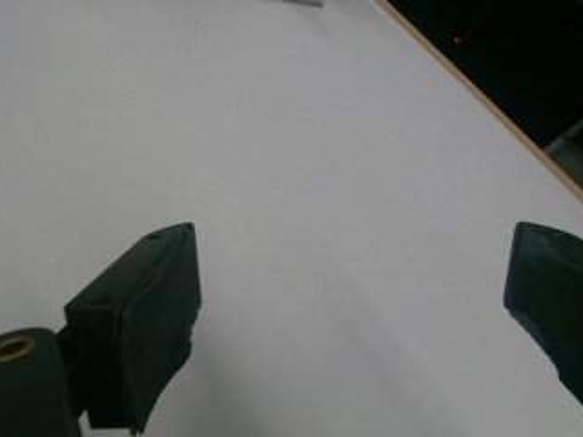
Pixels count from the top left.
What distance is there between the point at <183, 75> and the point at <501, 290> in centimetres?
Answer: Estimated: 22.6 centimeters.
What distance is there between the point at <480, 372> and the point at <250, 290> in centimetres?
Answer: Estimated: 11.9 centimeters.
What distance is there between the point at <500, 91> and the point at <99, 248> in centimetres?
Answer: Estimated: 176.0 centimeters.
Give me the range from the camera to the point at <480, 372>. Answer in centimetres.
Answer: 18.6 centimeters, roughly.
Depth check: is the point at <500, 91> in front of the point at <37, 204> from the camera's point of view?
Answer: No.
Which of these two is further from the camera: the point at <501, 290>, the point at <99, 248>?
Answer: The point at <501, 290> lies farther out.
